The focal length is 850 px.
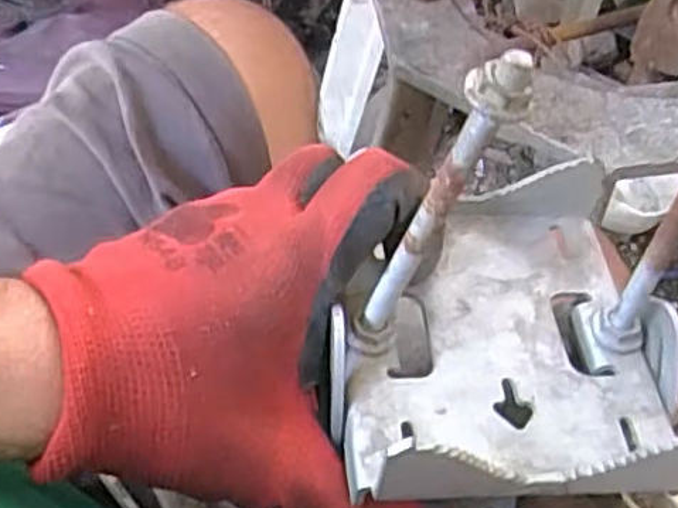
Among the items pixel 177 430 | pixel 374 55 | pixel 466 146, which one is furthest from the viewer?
pixel 374 55

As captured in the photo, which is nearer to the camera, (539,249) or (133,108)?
(539,249)

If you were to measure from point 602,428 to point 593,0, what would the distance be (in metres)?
0.47

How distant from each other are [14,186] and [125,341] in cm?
18.5

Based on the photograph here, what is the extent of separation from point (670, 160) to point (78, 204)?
0.37 metres

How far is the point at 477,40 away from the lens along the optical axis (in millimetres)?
604

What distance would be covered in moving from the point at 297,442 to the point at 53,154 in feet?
0.72

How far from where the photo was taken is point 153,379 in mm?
245

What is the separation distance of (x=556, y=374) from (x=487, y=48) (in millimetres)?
373

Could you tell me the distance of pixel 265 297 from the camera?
25.7cm

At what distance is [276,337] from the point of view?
25.7cm

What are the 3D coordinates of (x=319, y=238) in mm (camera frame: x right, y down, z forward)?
(-6, -5, 264)

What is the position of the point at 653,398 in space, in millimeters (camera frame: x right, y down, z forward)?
(102, 47, 277)

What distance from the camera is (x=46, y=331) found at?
0.24 meters

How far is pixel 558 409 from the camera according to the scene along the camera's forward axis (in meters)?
0.27

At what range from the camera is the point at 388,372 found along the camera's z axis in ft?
0.90

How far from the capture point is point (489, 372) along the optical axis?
0.912 feet

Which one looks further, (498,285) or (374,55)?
(374,55)

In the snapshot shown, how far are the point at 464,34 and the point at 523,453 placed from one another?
40.8 cm

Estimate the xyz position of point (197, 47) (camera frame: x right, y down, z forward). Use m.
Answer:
(-0.072, -0.106, 0.433)

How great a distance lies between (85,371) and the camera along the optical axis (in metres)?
0.24

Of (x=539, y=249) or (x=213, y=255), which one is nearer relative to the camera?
(x=213, y=255)

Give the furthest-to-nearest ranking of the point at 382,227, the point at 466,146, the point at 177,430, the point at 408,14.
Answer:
1. the point at 408,14
2. the point at 382,227
3. the point at 177,430
4. the point at 466,146
